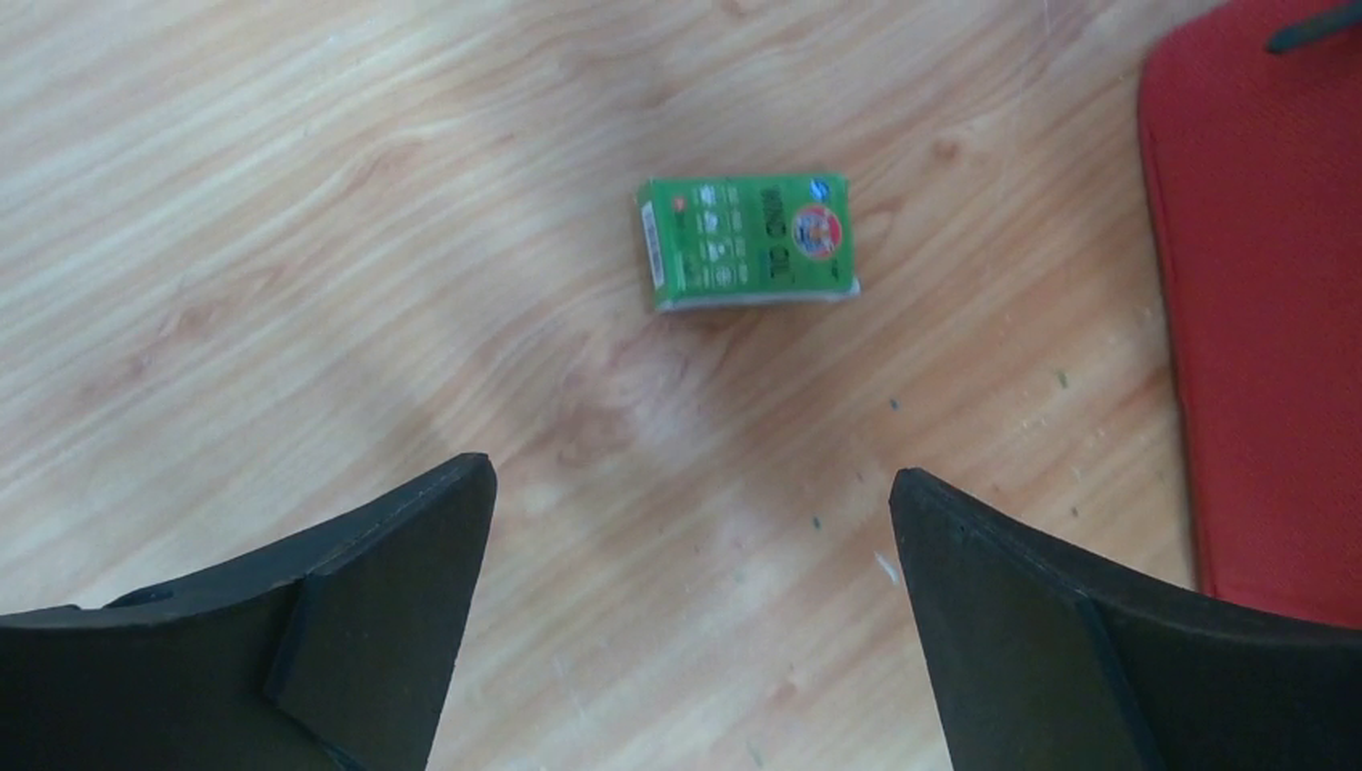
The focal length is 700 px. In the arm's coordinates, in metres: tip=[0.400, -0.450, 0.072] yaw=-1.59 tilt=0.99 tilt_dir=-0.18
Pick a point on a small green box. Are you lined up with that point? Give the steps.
Small green box: at (744, 241)
Spot straight below the gripper: (647, 473)
Offset right in the image: about 0.022 m
Offset up in the image: about 0.064 m
Image right, in the arm's axes = (cos(yaw), sin(yaw)) = (cos(-1.59), sin(-1.59)) = (-0.019, -1.000)
Image up, in the arm's axes = (-sin(yaw), cos(yaw)) = (1.000, -0.019)
Move = offset right * image right + offset up * image up = 0.022 * (-0.019, -1.000) + 0.064 * (1.000, -0.019) = (0.064, -0.023) m
Target = tip + move = (0.400, -0.450) + (0.064, -0.023) = (0.464, -0.473) m
Distance to move = sqrt(0.064^2 + (-0.023)^2) = 0.068 m
Lined up (within 0.02 m)? 0.068 >= 0.02, so no
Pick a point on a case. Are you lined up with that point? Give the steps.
Case: at (1269, 289)
Spot straight below the gripper: (647, 473)
Offset right in the image: about 0.186 m
Offset up in the image: about 0.060 m
Image right, in the arm's axes = (cos(yaw), sin(yaw)) = (cos(-1.59), sin(-1.59)) = (-0.019, -1.000)
Image up, in the arm's axes = (-sin(yaw), cos(yaw)) = (1.000, -0.019)
Move = offset right * image right + offset up * image up = 0.186 * (-0.019, -1.000) + 0.060 * (1.000, -0.019) = (0.056, -0.187) m
Target = tip + move = (0.400, -0.450) + (0.056, -0.187) = (0.456, -0.637) m
Distance to move = sqrt(0.056^2 + (-0.187)^2) = 0.195 m
Lined up (within 0.02 m)? 0.195 >= 0.02, so no
